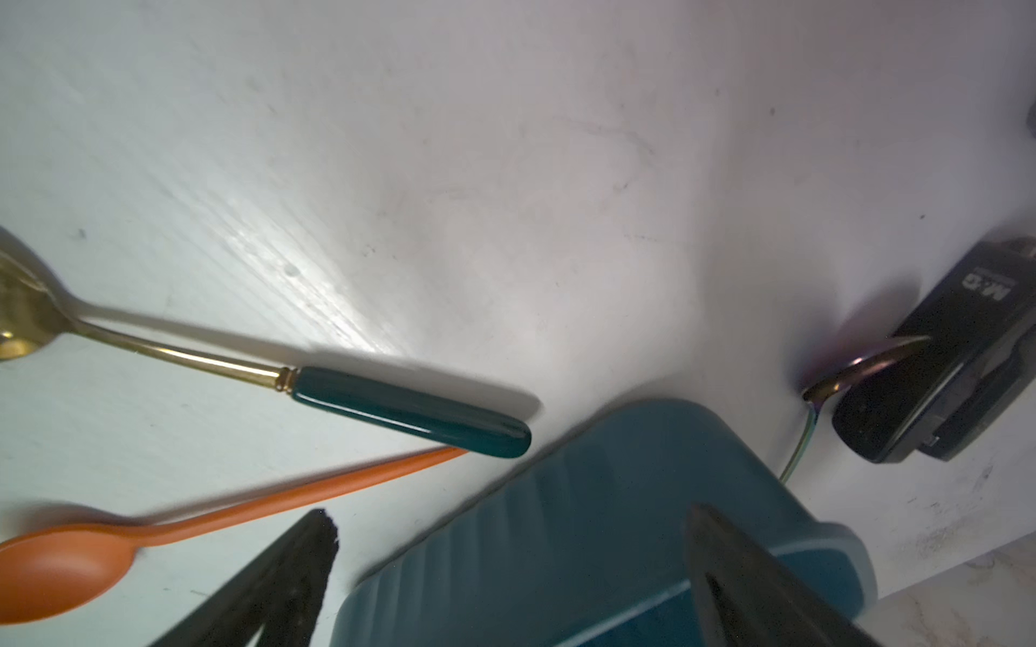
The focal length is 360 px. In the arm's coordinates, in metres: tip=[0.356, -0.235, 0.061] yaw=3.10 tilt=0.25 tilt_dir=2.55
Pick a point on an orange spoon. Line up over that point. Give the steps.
Orange spoon: at (84, 549)
Where the gripper would land: (485, 386)
Offset right in the image ≈ -0.154 m
Offset up in the image ≈ -0.047 m
Image right, in the arm's axes = (cos(yaw), sin(yaw)) = (cos(3.10), sin(3.10)) = (-0.999, 0.042)
Image up, in the arm's axes = (-sin(yaw), cos(yaw)) = (-0.042, -0.999)
Move = offset right · image right + offset up · image up = -0.154 · (-0.999, 0.042) + (-0.047) · (-0.042, -0.999) = (0.156, 0.040) m
Goal = tip + move = (0.356, -0.235) + (0.156, 0.040) = (0.512, -0.195) m
Length of the move = √(0.156² + 0.040²) = 0.161 m
Lined up before moving (within 0.02 m)? 0.161 ≥ 0.02, so no
